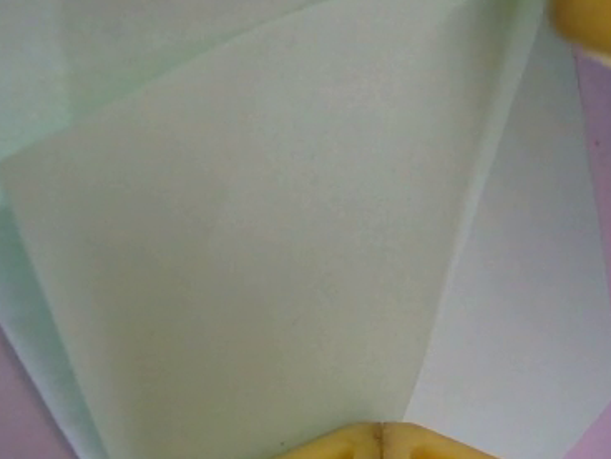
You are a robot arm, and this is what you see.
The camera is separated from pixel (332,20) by 81 millimeters.
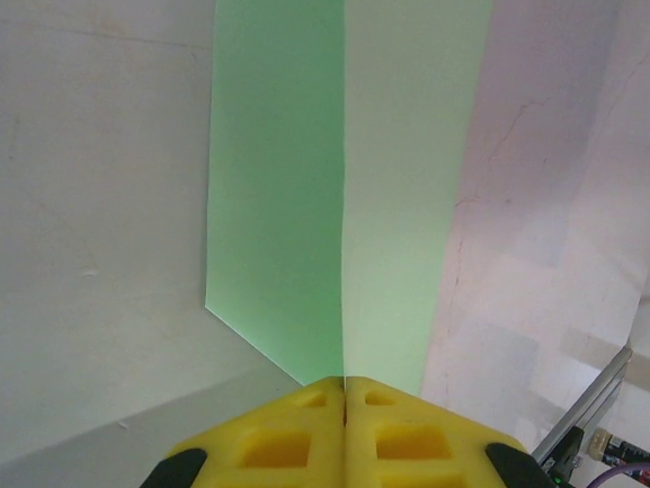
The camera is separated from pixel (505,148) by 179 millimeters.
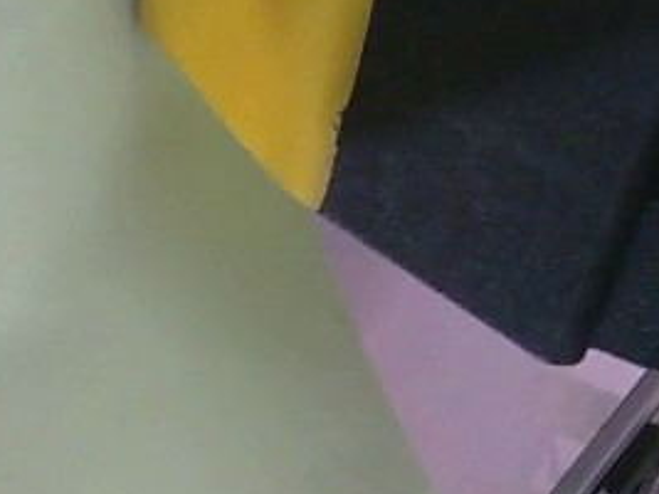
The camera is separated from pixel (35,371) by 127 millimeters.
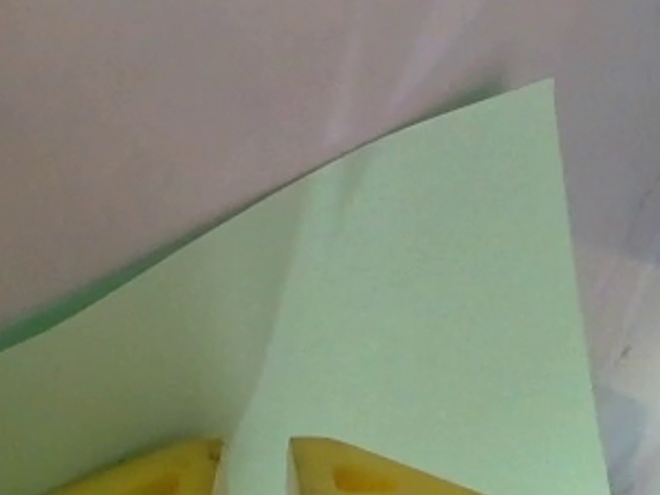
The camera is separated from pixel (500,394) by 156 millimeters.
